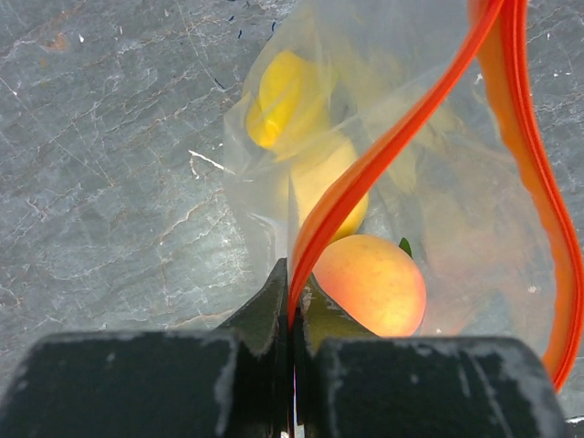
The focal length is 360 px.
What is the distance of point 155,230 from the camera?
0.316 metres

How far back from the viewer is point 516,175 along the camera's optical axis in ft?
1.034

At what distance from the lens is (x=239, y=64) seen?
0.291 meters

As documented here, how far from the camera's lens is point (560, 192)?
319 mm

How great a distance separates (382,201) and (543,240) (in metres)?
0.157

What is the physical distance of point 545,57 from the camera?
0.972 feet

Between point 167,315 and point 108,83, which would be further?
point 167,315

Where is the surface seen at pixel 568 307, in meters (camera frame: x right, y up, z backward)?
(0.263, -0.086, -0.341)

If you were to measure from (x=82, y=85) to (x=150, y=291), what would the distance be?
18.6cm

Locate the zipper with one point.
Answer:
(401, 137)

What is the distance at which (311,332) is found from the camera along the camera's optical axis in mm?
75

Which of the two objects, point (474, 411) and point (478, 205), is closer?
point (474, 411)

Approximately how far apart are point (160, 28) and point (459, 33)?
24.4cm

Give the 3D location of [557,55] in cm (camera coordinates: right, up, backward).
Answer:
(21.8, 13.7, -29.6)

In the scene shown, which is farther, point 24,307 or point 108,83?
point 24,307

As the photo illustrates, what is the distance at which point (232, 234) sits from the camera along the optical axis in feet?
1.045

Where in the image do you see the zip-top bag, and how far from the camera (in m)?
[429, 209], 0.319 m

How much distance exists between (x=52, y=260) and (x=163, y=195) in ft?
0.396

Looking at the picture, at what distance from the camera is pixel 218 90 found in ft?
0.967
